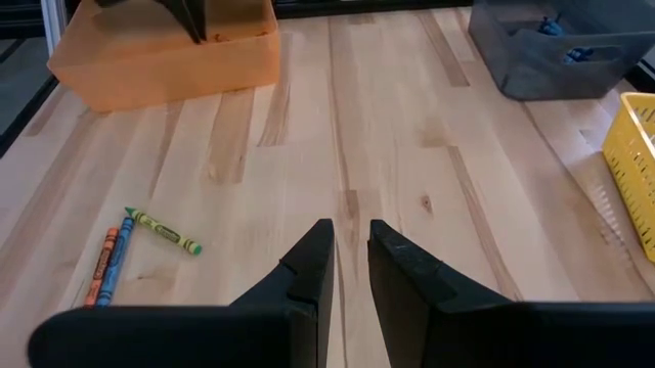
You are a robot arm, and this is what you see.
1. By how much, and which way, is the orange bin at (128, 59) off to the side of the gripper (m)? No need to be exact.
left by 0.22 m
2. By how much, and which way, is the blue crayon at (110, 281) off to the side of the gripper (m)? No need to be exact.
left by 0.18 m
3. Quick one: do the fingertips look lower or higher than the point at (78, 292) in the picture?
higher
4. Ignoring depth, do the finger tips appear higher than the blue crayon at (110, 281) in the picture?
yes
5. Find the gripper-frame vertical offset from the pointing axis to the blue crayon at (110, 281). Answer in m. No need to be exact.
down by 0.11 m
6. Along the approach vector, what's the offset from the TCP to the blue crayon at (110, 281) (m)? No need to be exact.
roughly 0.12 m
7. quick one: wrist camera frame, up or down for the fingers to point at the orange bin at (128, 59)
up
